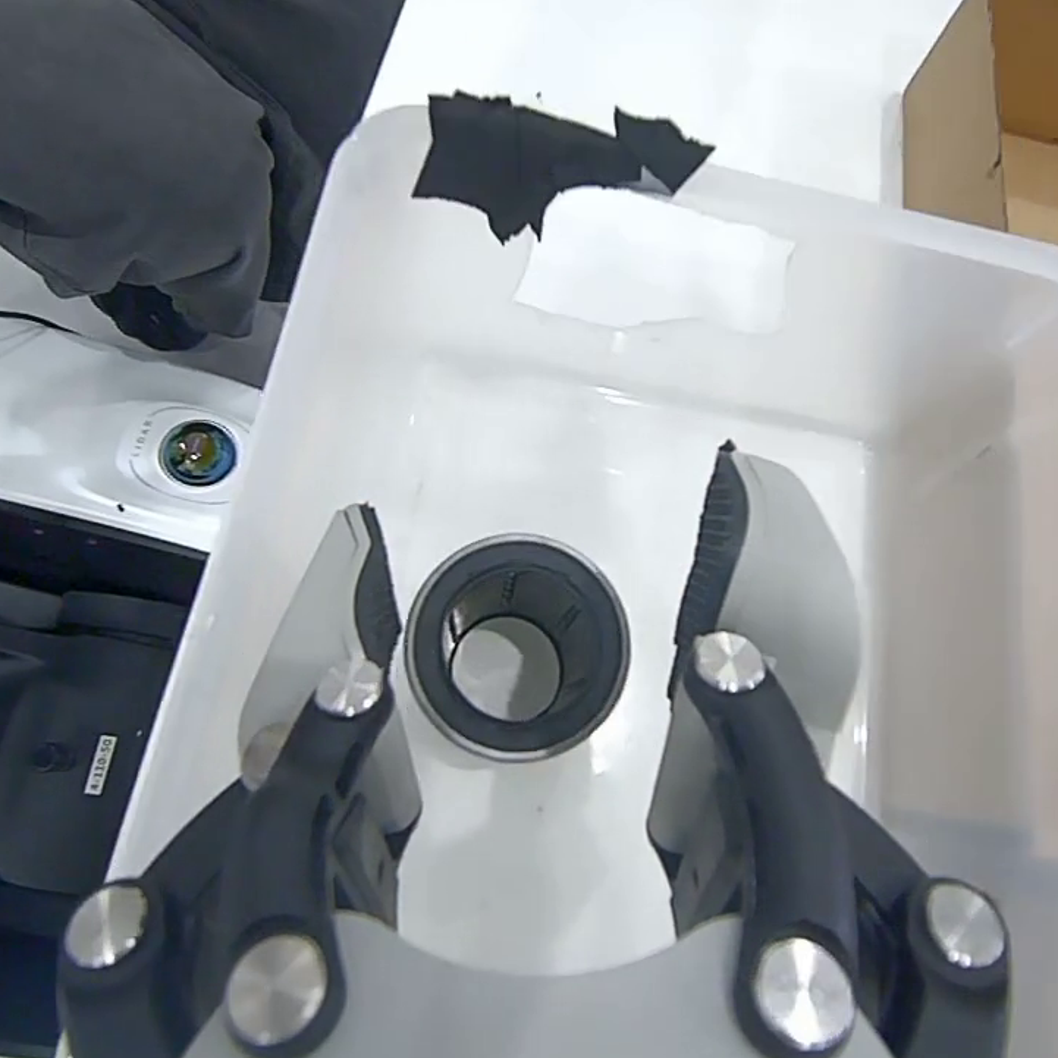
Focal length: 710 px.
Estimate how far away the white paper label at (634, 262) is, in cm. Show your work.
Real span ≈ 7.1 cm
Edge pixels: (541, 241), (784, 297)
Span in the image = √((784 − 541)² + (297 − 241)²) = 249 px
Depth = focal length × real span / span in the image = 710 × 7.1 / 249 = 20.2 cm
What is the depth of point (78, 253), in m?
0.42
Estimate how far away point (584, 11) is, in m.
0.32
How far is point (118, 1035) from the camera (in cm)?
6.0
